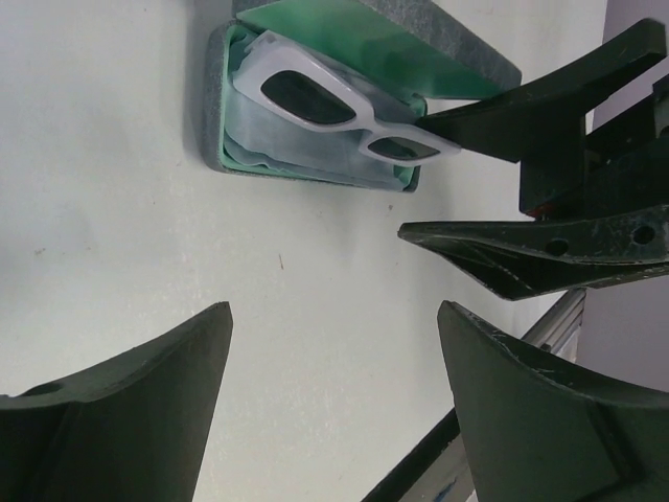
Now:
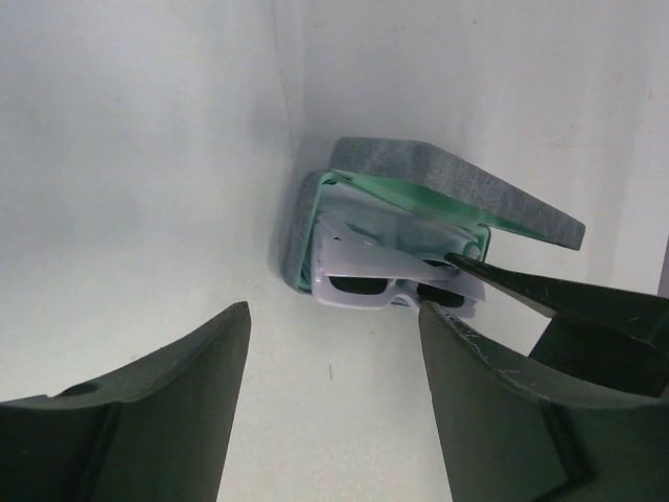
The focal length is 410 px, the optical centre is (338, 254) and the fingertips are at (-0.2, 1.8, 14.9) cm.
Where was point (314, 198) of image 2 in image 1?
[222, 55]
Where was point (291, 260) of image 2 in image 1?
[209, 137]
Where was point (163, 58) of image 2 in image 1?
out of view
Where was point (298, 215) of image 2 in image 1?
[208, 82]
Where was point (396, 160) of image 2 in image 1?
out of view
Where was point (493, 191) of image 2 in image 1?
[423, 12]
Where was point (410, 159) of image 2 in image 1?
out of view
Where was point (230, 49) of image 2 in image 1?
out of view
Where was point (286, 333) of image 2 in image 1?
[223, 219]
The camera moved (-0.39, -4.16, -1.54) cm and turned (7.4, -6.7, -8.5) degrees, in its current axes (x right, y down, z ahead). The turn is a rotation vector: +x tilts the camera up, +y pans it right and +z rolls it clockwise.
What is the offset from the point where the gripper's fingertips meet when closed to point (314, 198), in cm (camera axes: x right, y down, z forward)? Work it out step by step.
Same point in image 1: (222, 55)
Lens distortion: small
With the camera's turn undone = (222, 55) rotated by (-7.4, 6.7, 8.5) degrees = (301, 110)
Parallax in y = 110 − 198 = -88 px
Pixels from centre = 110 − 254 = -144 px
Depth = (focal length × move down − pixels from centre × move ahead) ÷ parallax = (410 × (-4.16) − (-144) × (-1.54)) ÷ (-88) = (-1705.6 − 221.76) ÷ (-88) = -1927.36 ÷ (-88) = 21.9 cm
Right of the camera = (x − centre x) × depth ÷ focal length = (314 − 338) × 21.9 ÷ 410 = -1.3 cm
Down from the camera = (y − centre y) × depth ÷ focal length = (198 − 254) × 21.9 ÷ 410 = -3.0 cm
From the fingertips = (right, down, depth) − fingertips = (-1.3, -3.0, 21.9) − (-0.2, 1.8, 14.9) = (-1.1, -4.8, 7.0) cm
Would closing now pinch that exact spot? no
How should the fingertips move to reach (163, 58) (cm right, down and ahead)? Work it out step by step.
Same point in image 1: out of view, so can't triangulate
Depth by eye ≈ 17.2 cm
Right of the camera = (x − centre x) × depth ÷ focal length = (163 − 338) × 17.2 ÷ 410 = -7.3 cm
Down from the camera = (y − centre y) × depth ÷ focal length = (58 − 254) × 17.2 ÷ 410 = -8.2 cm
From the fingertips = (right, down, depth) − fingertips = (-7.3, -8.2, 17.2) − (-0.2, 1.8, 14.9) = (-7.1, -10.0, 2.3) cm
Would closing now pinch that exact spot? no
